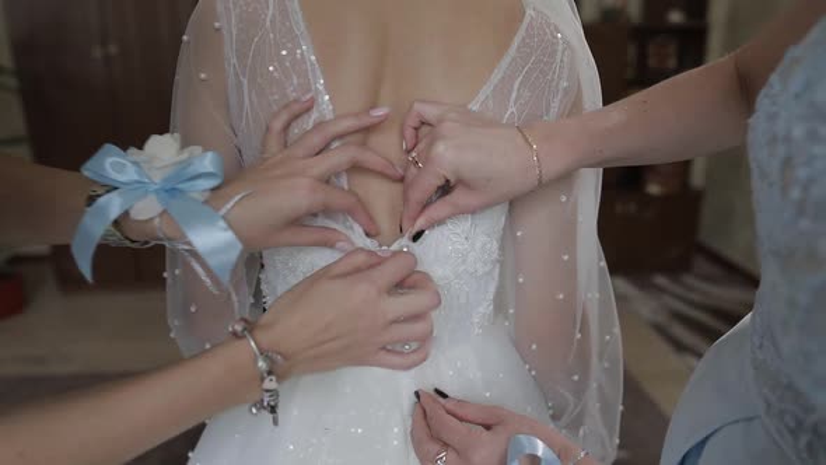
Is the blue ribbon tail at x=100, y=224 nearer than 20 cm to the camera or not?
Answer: No.
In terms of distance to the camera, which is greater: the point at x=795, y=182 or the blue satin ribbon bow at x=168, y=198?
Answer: The blue satin ribbon bow at x=168, y=198 is farther.
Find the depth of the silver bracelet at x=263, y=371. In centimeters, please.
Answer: About 58.0 cm.
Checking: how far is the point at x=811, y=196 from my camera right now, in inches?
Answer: Somewhere near 17.6 in.
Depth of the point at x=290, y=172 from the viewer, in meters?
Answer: 0.641 m or so.
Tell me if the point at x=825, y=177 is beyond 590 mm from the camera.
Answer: No.
